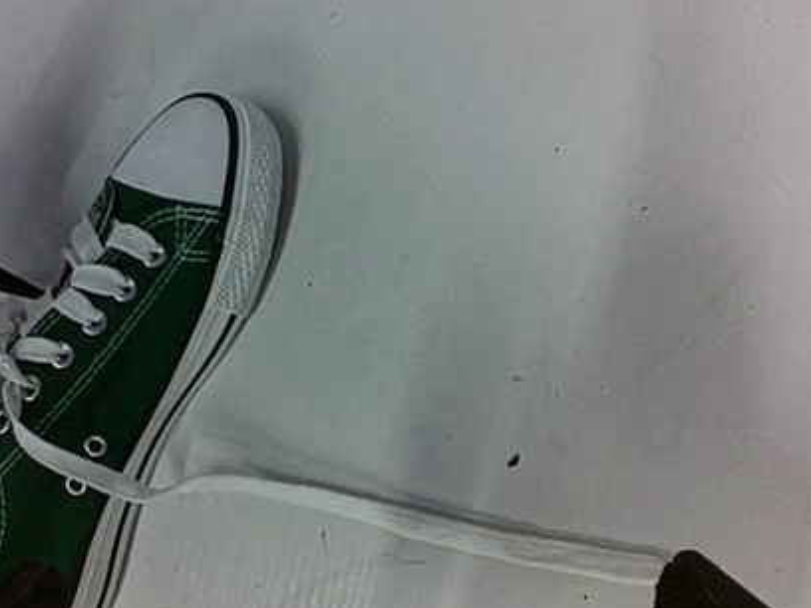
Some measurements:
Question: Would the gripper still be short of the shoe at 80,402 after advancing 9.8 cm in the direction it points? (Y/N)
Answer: Y

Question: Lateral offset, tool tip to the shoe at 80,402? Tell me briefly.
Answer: 10.5 cm to the left, roughly.

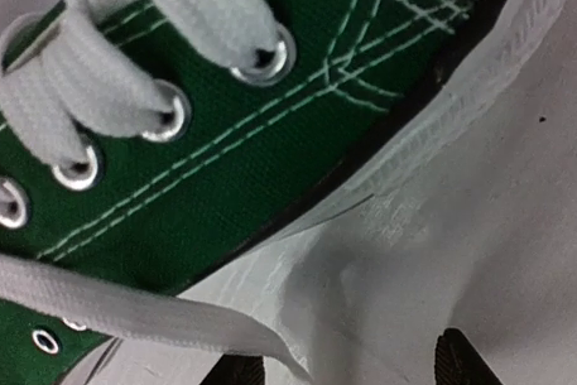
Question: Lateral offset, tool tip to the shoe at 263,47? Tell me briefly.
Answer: 1.4 cm to the left, roughly.

